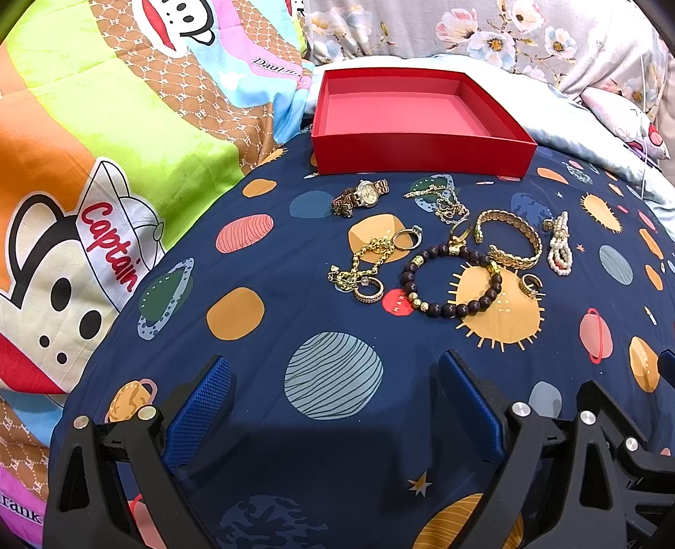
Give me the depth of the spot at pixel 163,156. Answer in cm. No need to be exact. 19 cm.
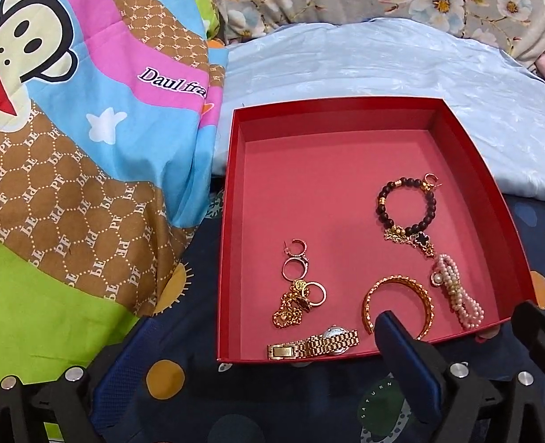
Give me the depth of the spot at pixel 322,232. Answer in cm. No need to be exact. 24 cm.
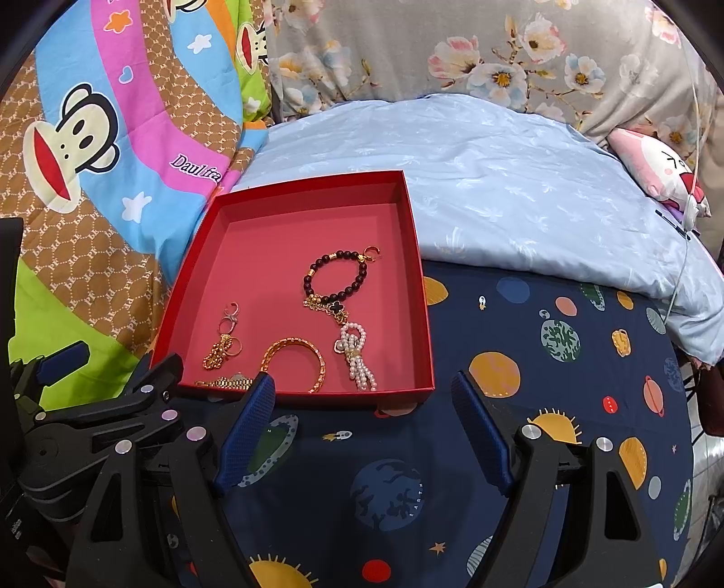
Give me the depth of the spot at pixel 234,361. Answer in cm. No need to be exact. 24 cm.
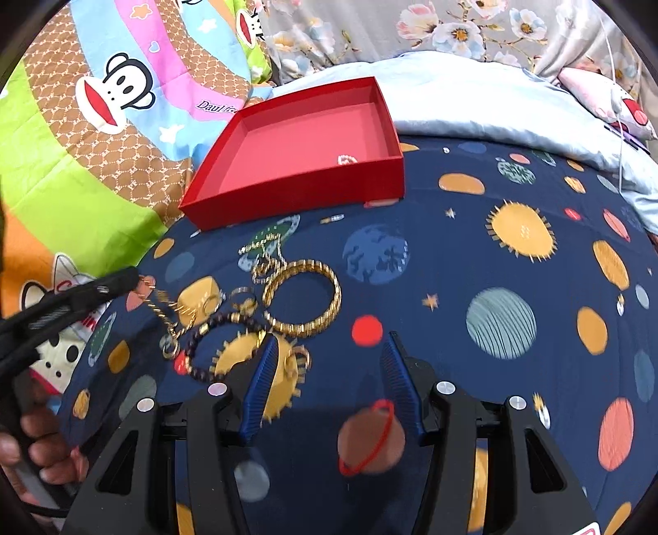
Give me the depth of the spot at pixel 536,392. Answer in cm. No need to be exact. 10 cm.
